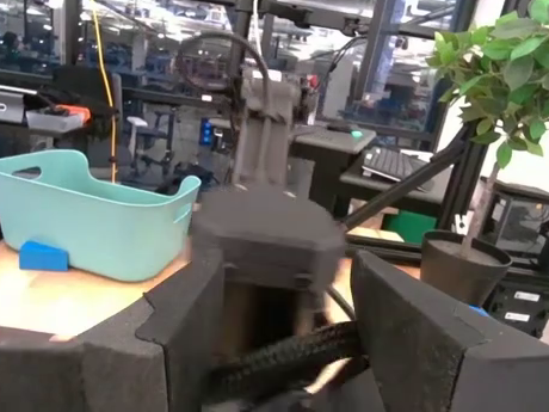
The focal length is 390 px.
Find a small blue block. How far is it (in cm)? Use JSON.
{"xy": [41, 257], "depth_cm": 50.1}
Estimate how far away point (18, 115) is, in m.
1.726
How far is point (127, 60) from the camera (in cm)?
328.0
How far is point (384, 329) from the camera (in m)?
0.083
